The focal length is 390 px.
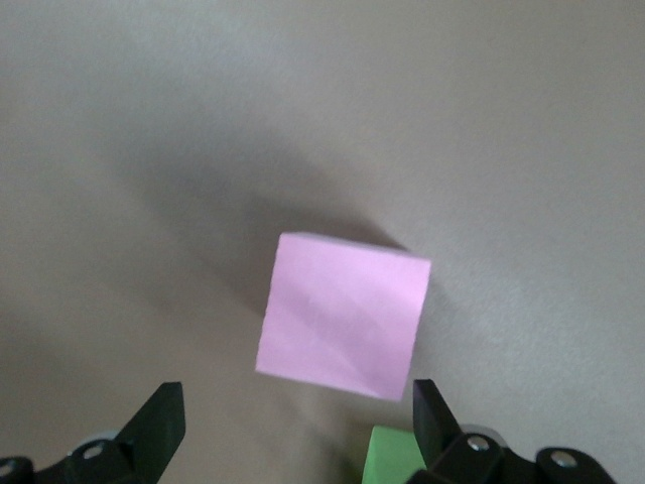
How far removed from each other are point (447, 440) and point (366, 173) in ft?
0.45

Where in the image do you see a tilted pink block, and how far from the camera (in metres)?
(343, 315), 0.159 metres

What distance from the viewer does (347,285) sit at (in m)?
0.16

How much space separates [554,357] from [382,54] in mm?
186

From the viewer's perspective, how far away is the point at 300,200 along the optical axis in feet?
0.70

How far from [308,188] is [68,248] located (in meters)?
0.15

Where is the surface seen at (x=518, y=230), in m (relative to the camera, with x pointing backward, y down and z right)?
(-0.205, -0.007, 0.102)

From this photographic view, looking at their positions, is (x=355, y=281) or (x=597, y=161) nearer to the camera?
(x=355, y=281)

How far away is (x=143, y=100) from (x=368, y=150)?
130 millimetres

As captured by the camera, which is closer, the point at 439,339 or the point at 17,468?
the point at 17,468

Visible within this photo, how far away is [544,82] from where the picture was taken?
200mm

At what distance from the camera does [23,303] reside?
0.755 ft

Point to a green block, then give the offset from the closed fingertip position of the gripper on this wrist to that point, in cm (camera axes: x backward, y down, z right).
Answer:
(395,458), offset (-2.5, 4.5, 4.5)

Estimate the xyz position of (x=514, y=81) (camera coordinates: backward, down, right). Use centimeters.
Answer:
(-20.2, -8.5, 9.9)

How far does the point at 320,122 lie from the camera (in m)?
0.21

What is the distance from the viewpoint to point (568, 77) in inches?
7.85

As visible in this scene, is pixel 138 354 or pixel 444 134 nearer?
pixel 444 134

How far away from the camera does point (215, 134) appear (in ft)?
0.71

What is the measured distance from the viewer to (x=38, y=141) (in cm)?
22.5
